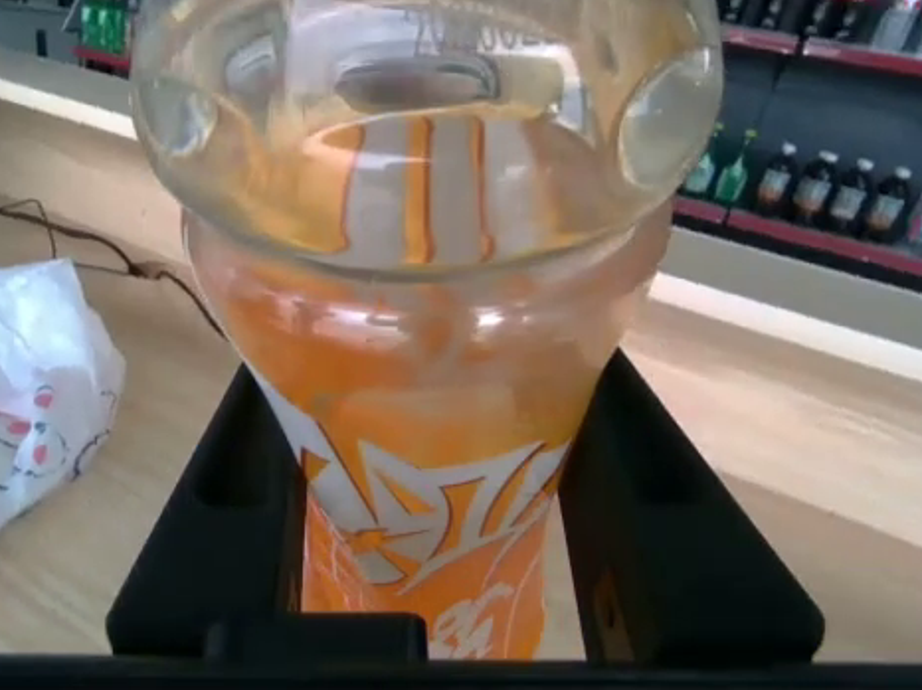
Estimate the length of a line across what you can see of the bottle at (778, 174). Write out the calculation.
Real size ≈ 18.0 cm
Opposite edges: (768, 216), (787, 143)
Size in pixels = sqrt((787 - 768)^2 + (216 - 143)^2) = 75 px
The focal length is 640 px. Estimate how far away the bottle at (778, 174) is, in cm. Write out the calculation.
Distance from the camera = focal length * real size / size in pixels = 640 * 18.0 / 75 = 153.6 cm
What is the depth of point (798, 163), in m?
1.484
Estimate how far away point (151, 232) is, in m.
0.704
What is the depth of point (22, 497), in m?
0.339
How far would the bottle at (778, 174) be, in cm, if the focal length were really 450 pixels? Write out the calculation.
Distance from the camera = focal length * real size / size in pixels = 450 * 18.0 / 75 = 108.0 cm
